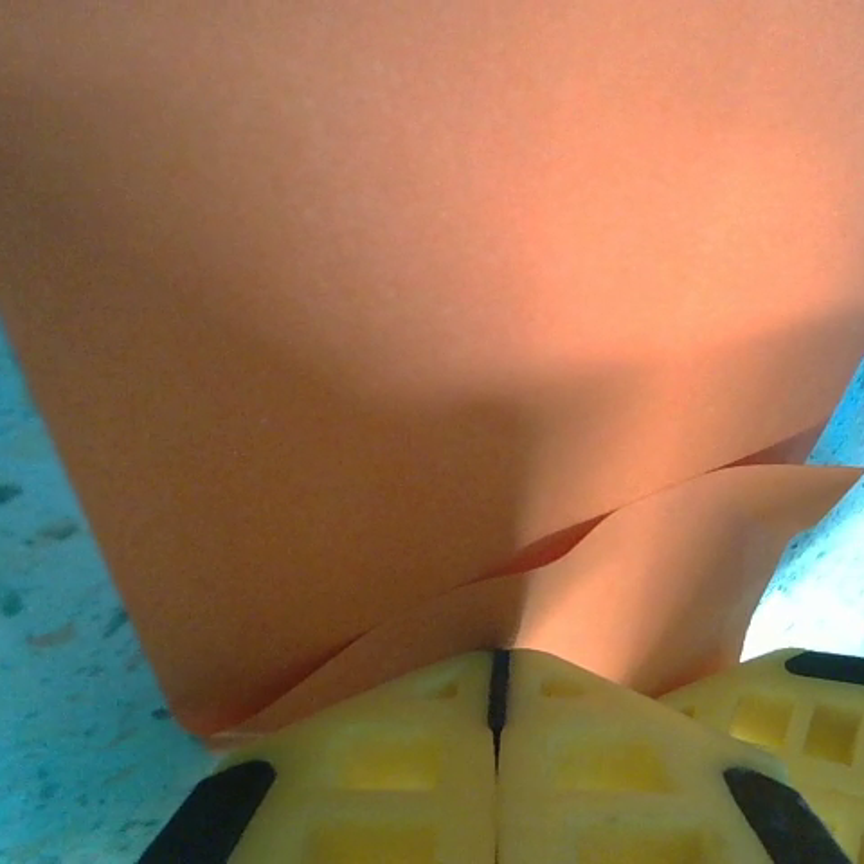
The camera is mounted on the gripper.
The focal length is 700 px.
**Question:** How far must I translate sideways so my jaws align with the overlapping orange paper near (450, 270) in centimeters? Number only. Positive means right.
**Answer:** -0.4

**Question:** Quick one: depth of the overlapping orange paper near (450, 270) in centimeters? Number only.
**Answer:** 5.6

